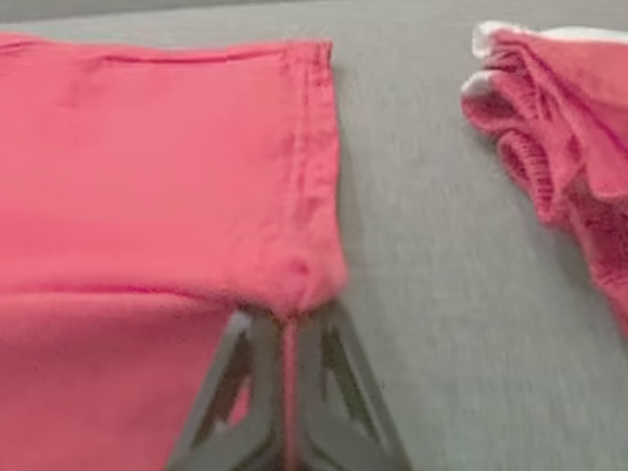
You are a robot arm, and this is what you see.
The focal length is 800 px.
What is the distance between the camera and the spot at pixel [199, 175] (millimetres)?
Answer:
About 284 millimetres.
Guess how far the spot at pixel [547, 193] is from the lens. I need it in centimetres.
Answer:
About 26.9 centimetres.
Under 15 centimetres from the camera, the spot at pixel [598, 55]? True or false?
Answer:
False.
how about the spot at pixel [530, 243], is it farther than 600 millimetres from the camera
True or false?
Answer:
False.
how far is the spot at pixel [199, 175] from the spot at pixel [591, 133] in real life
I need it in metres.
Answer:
About 0.131 metres.
